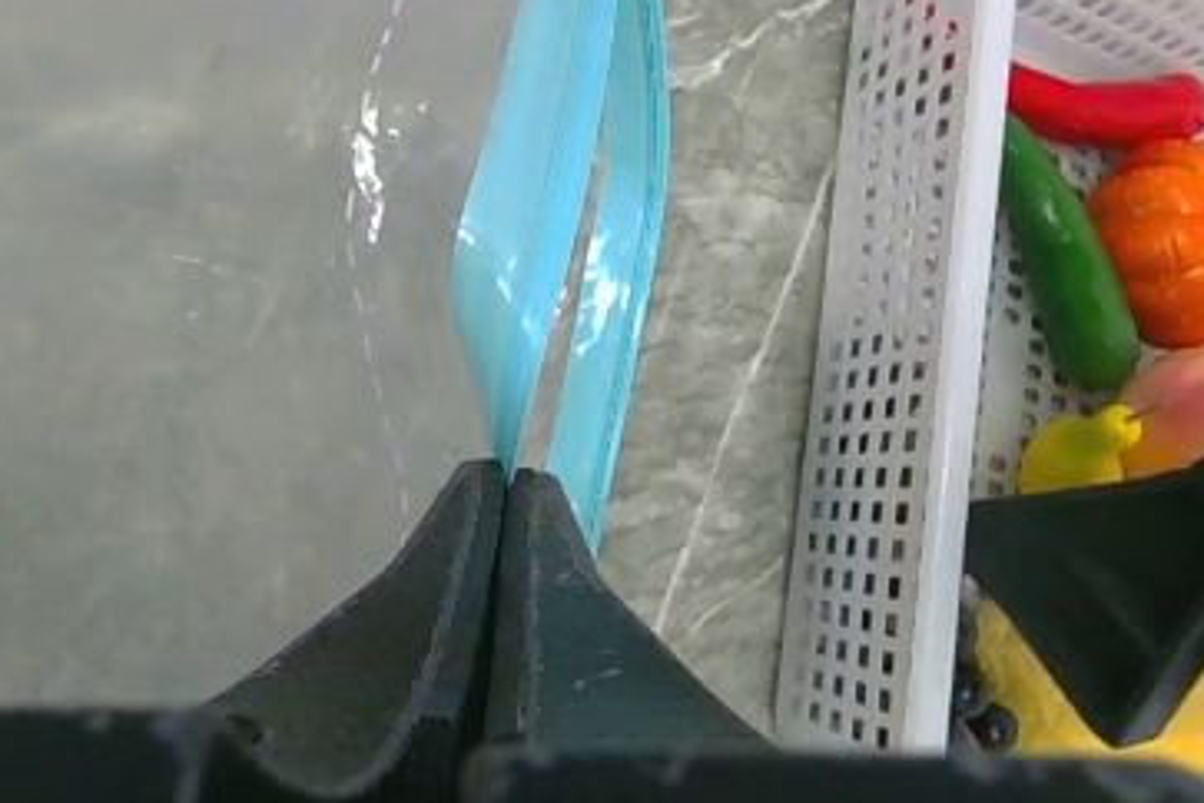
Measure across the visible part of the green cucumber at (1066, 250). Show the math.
Physical size ≈ 2.9 cm
Edge pixels: (1019, 270), (1096, 239)
Apparent size = √((1096 − 1019)² + (270 − 239)²) = 83 px
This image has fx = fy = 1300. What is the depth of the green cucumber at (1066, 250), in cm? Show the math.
Depth = focal length × physical size ÷ apparent size = 1300 × 2.9 ÷ 83 = 45.4 cm
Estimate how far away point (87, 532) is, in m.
0.321
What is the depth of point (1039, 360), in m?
0.504
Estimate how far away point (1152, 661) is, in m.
0.291
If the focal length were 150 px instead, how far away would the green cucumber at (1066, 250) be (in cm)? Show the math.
Depth = focal length × physical size ÷ apparent size = 150 × 2.9 ÷ 83 = 5.2 cm
